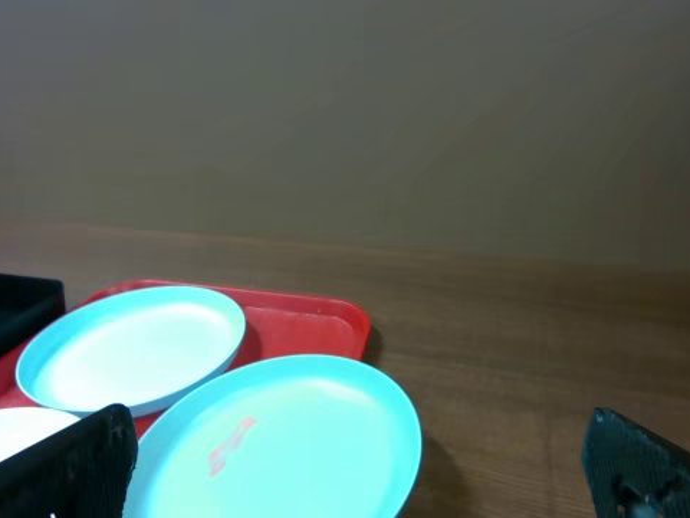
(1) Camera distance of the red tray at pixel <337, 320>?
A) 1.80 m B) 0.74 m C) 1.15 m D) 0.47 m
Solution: D
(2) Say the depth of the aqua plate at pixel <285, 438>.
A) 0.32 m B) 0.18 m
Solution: A
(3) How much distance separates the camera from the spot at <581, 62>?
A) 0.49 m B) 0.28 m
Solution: A
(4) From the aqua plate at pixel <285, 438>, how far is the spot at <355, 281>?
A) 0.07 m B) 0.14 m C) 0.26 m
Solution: C
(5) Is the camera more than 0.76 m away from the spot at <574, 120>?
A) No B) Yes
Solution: A
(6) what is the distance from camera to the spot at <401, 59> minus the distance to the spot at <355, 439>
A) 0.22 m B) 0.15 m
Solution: A
